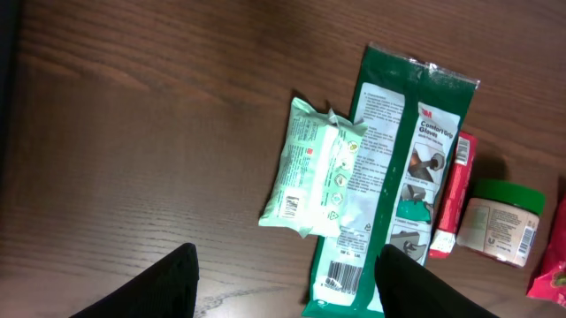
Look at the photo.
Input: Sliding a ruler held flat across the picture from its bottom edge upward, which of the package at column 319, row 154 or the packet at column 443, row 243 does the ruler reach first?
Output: the packet
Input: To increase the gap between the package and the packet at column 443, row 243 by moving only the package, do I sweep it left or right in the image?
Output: left
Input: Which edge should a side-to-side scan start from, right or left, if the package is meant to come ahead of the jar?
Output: left
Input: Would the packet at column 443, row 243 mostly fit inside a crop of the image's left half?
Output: no
